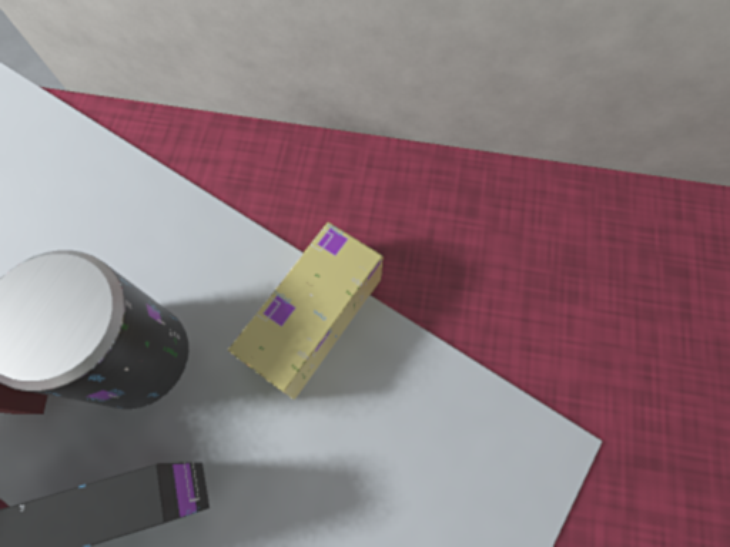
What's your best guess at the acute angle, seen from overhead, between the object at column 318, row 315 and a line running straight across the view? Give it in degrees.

56

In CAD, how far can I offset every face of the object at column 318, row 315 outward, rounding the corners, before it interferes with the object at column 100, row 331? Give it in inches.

1.5

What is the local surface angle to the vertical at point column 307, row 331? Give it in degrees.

90

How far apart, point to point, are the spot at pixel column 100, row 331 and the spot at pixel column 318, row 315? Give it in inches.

4.8

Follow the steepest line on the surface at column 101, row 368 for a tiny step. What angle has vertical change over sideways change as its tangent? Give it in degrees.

89

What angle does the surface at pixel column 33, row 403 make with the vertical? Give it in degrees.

0

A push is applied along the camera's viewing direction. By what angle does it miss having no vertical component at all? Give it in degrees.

70

